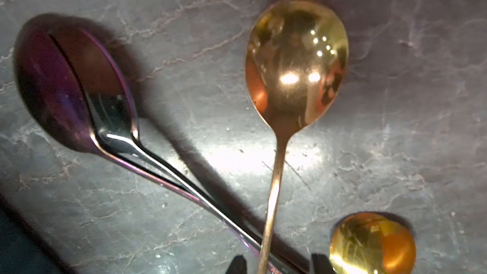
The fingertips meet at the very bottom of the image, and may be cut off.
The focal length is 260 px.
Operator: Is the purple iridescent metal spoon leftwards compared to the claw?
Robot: Yes.
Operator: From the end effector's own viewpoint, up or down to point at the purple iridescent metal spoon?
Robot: Up.
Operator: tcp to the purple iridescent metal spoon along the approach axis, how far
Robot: 36 mm.
